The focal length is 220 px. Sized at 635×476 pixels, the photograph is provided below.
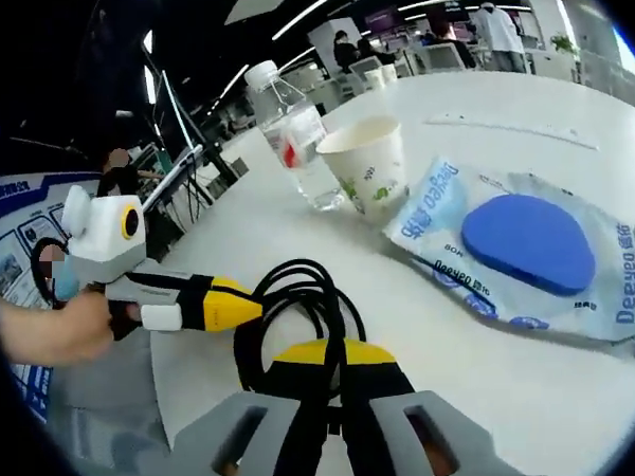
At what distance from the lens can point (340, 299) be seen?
0.525ft

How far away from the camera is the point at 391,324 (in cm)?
12.8

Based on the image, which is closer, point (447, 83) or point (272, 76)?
point (272, 76)

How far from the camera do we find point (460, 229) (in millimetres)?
138

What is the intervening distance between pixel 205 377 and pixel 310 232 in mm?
189

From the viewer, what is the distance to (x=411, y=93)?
0.482 meters

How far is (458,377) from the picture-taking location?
0.084m

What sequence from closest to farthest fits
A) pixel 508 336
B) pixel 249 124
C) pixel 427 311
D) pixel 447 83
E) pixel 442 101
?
pixel 508 336 < pixel 427 311 < pixel 442 101 < pixel 447 83 < pixel 249 124

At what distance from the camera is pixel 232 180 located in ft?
2.233

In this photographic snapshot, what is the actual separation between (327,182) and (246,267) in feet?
0.446

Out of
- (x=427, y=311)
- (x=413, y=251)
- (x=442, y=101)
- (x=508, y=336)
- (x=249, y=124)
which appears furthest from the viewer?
(x=249, y=124)

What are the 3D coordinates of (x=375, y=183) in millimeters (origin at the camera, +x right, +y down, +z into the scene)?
(43, -41, 162)

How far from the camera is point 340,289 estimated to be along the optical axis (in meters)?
0.169

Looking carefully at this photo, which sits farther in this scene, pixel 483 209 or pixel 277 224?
pixel 277 224

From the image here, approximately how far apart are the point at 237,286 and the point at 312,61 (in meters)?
5.514

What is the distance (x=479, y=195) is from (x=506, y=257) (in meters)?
0.064

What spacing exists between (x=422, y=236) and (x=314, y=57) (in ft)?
18.483

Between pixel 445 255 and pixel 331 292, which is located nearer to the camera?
pixel 445 255

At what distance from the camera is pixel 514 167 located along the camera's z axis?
153mm

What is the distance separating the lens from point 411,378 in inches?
3.86

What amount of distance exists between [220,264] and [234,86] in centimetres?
527.0

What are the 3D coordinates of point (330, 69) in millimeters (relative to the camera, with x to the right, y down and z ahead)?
(202, -3497, 3657)

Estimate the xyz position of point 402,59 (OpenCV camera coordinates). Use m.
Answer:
(1.183, -2.638, 2.321)
